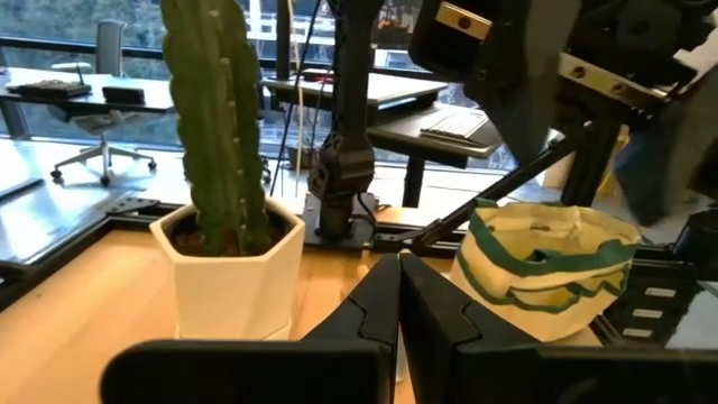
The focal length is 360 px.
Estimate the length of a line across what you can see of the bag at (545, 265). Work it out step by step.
Physical size ~ 17.9 cm
Endpoints: (467, 234), (619, 295)
Apparent size = sqrt((619 - 467)**2 + (295 - 234)**2) = 164 px
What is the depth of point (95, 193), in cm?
254.1
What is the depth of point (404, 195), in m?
1.595
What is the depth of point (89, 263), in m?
0.503
